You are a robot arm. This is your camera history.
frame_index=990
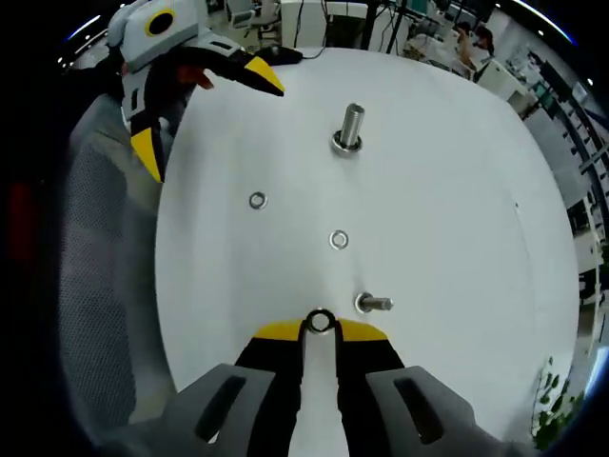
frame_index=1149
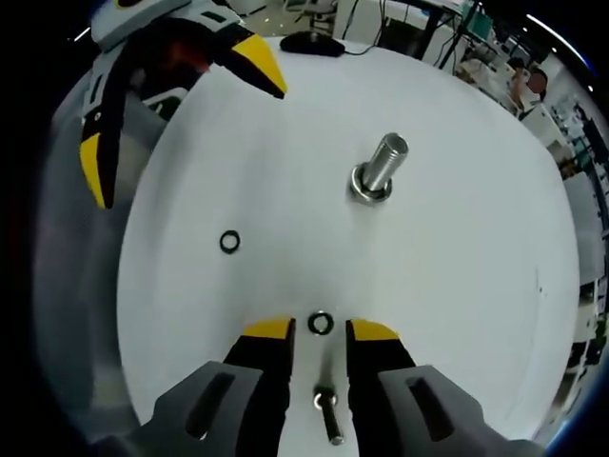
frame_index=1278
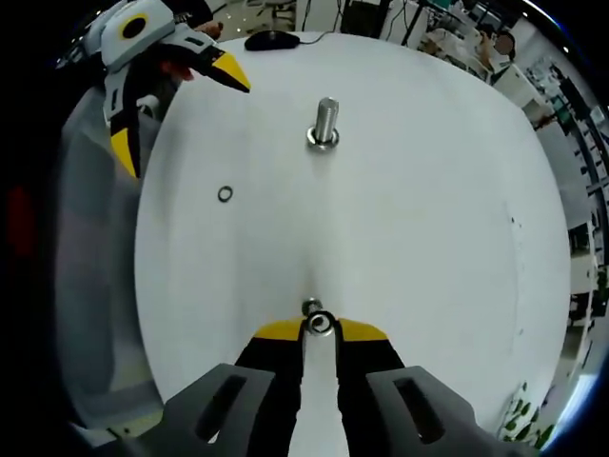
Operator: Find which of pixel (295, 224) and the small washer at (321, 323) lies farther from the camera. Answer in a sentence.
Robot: Pixel (295, 224) is farther.
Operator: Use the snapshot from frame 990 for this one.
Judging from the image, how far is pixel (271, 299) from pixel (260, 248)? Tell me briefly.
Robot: Looks like 5.0 centimeters.
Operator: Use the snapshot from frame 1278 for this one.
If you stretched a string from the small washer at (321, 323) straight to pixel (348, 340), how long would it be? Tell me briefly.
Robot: Looks like 4.7 centimeters.
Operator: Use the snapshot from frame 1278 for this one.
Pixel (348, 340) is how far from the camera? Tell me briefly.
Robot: Depth: 8.3 centimeters.
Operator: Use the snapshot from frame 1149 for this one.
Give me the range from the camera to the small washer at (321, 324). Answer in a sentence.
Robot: That's 13.9 centimeters.
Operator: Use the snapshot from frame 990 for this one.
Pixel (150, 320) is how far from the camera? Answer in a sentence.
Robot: Its depth is about 16.1 centimeters.
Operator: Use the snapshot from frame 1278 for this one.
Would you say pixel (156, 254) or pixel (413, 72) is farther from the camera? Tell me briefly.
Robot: Farther: pixel (413, 72)
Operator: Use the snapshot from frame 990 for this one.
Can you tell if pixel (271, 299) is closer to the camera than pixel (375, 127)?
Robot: yes
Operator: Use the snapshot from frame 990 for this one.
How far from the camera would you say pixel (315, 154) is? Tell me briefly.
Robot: 23.0 centimeters or so.
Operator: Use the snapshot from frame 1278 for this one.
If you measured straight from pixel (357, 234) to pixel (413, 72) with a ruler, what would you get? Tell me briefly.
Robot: Straight line: 38.2 centimeters.
